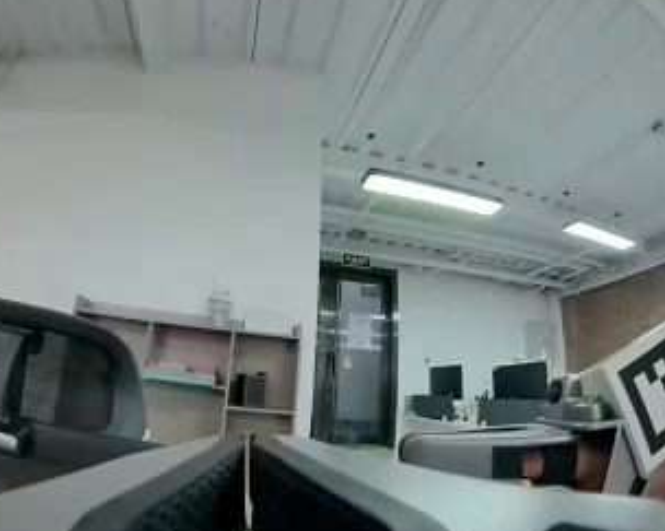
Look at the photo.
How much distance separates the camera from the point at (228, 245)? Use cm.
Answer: 143.2 centimeters
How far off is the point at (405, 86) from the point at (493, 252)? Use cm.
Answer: 266.9 centimeters
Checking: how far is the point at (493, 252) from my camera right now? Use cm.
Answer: 403.2 centimeters
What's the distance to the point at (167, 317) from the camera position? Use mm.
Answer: 1160 millimeters
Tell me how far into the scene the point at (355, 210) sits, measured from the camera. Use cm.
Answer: 333.6 centimeters
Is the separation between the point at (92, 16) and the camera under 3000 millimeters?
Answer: yes
